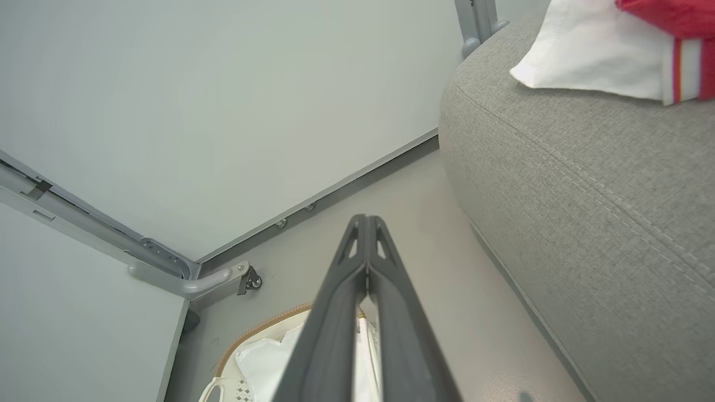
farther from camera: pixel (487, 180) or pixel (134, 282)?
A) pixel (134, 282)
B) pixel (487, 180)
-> A) pixel (134, 282)
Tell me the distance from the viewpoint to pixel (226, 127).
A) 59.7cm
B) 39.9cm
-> A) 59.7cm
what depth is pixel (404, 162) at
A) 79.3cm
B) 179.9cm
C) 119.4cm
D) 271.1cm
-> A) 79.3cm
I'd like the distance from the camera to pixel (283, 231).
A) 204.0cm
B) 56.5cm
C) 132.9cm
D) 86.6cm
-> D) 86.6cm
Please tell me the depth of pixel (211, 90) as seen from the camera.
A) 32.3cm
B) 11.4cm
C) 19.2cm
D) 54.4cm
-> D) 54.4cm
